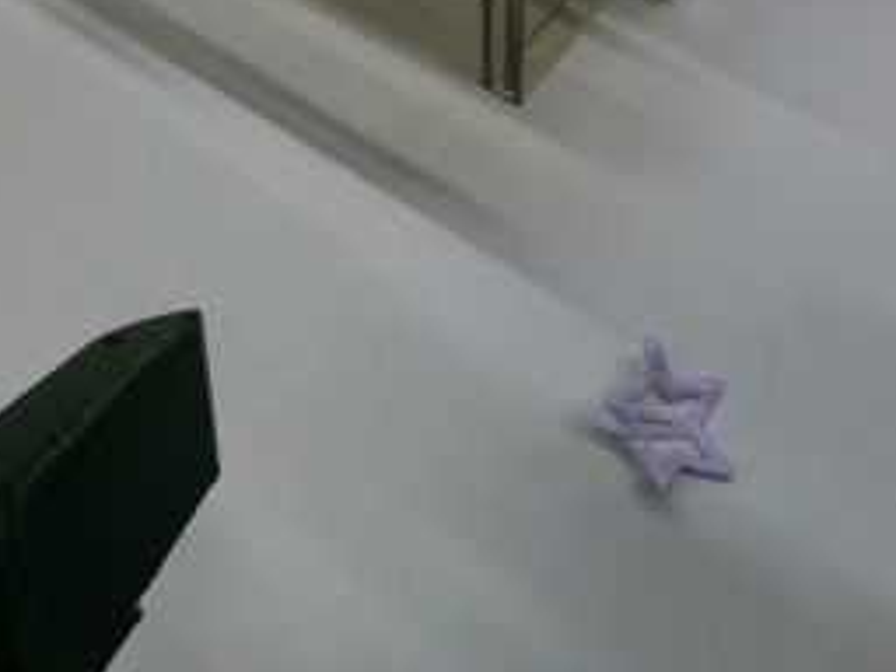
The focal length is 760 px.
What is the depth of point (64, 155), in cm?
16.7
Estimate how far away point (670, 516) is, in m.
0.134
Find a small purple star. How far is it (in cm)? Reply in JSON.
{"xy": [635, 421], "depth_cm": 13.8}
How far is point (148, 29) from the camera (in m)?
0.186
